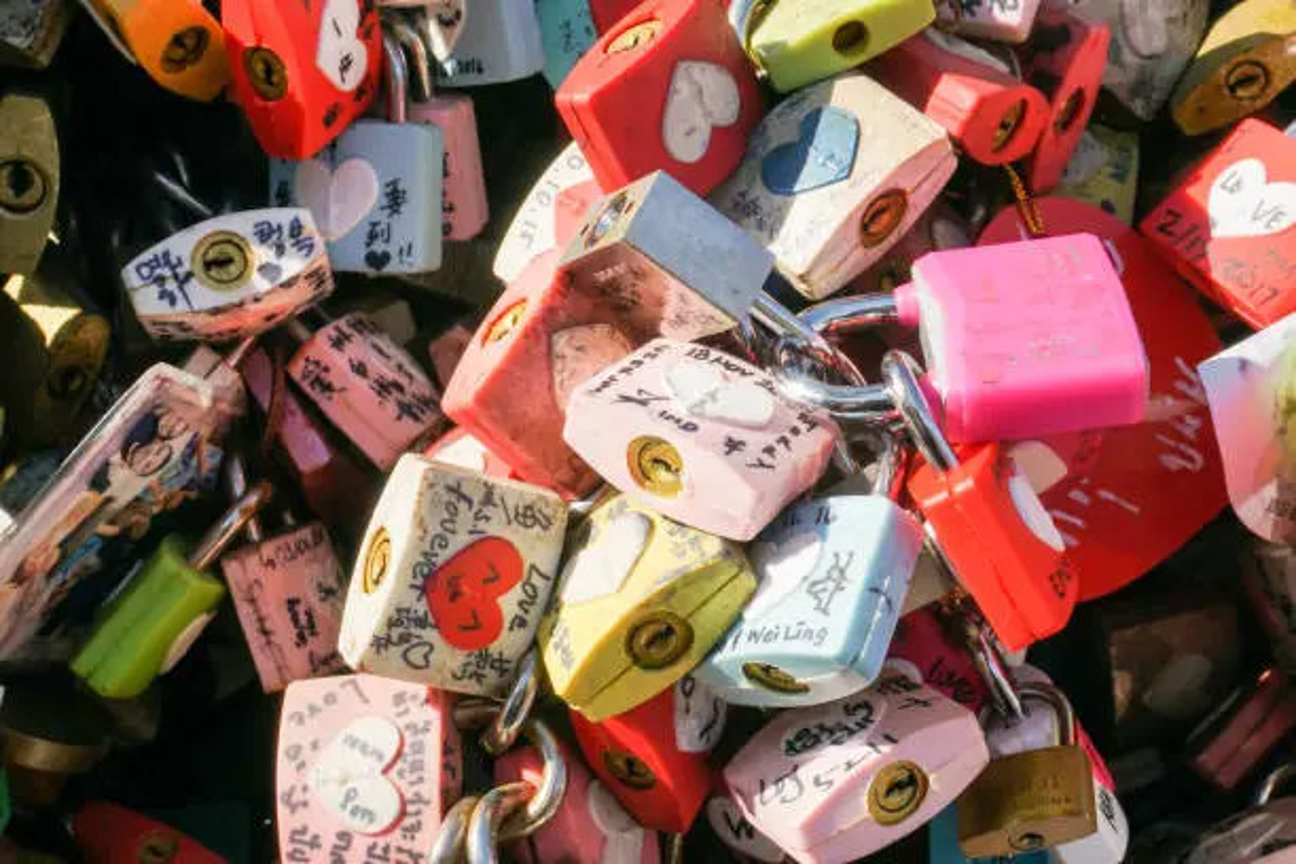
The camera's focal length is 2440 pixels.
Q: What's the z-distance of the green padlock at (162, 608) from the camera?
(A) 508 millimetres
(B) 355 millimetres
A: A
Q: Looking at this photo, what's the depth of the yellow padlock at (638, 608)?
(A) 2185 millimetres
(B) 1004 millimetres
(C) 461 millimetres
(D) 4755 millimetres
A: C
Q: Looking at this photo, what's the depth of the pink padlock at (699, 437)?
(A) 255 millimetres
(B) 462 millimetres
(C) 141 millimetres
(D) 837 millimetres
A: B
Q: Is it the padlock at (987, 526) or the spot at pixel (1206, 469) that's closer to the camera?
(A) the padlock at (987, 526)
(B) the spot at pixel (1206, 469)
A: A
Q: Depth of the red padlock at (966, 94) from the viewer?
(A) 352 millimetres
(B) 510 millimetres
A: B
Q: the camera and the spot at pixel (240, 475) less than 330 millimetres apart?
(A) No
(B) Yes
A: A
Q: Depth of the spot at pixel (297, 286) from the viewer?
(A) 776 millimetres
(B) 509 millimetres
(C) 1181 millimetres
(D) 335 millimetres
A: B
